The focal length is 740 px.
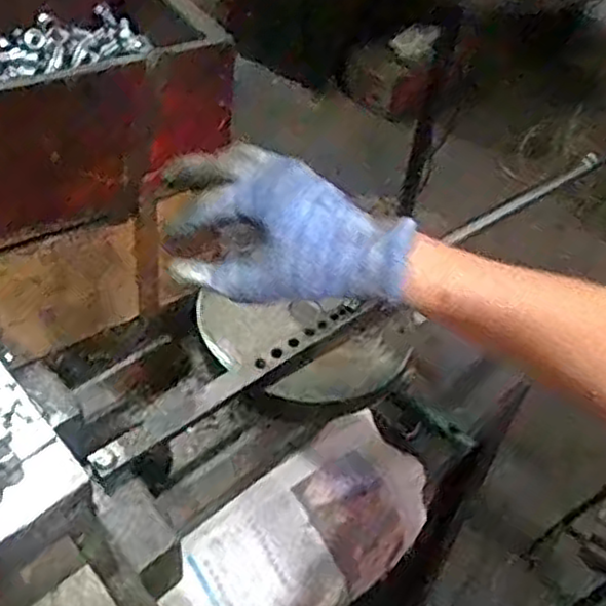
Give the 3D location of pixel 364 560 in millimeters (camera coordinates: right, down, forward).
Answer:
(51, 219, 670)

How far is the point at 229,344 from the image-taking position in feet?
2.056

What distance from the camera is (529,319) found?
1.428ft

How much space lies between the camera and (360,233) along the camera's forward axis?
16.91 inches

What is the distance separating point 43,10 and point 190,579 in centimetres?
58.2

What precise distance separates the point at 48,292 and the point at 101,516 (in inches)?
11.41

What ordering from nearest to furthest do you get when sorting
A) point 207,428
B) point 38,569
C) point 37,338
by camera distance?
point 38,569
point 207,428
point 37,338

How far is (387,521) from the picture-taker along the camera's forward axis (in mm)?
698

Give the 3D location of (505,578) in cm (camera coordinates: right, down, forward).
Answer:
(37.2, 50.7, 147.4)

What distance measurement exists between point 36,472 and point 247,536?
224 millimetres

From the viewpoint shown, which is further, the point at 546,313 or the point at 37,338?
the point at 37,338

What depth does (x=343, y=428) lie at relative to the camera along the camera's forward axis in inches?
28.53

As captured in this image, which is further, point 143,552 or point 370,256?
point 143,552

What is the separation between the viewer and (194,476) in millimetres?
564

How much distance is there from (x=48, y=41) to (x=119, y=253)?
229 millimetres

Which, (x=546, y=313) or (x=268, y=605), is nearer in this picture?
(x=546, y=313)

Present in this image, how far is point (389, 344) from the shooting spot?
662 mm

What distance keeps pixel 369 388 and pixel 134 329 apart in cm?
28.9

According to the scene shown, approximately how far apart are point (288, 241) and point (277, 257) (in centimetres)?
1.1

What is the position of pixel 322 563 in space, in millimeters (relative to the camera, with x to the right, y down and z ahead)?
(14, 219, 656)

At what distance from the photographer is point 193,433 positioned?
2.004ft

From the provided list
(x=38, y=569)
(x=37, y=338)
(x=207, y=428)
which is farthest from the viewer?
(x=37, y=338)

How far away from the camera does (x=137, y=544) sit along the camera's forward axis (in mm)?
509
